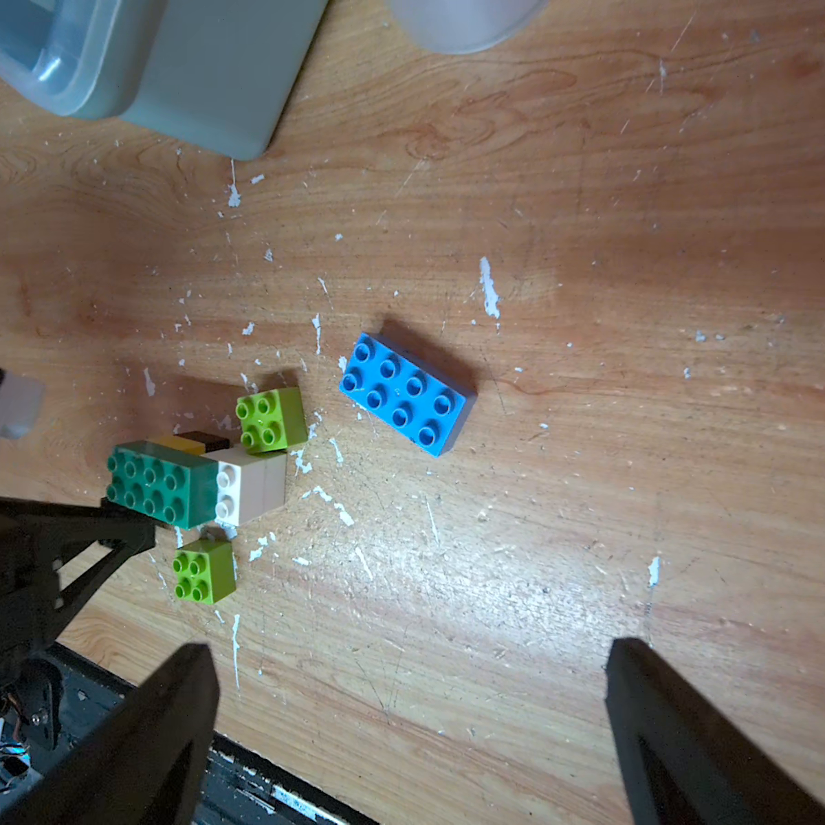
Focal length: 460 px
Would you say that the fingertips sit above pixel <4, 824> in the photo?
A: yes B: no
A
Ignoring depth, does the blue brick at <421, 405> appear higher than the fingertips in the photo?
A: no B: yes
B
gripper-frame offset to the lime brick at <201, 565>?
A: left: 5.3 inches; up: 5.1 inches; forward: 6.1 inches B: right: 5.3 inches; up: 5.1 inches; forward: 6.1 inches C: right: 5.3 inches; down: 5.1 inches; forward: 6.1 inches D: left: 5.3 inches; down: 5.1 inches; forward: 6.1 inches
D
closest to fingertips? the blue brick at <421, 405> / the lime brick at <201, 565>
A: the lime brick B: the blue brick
B
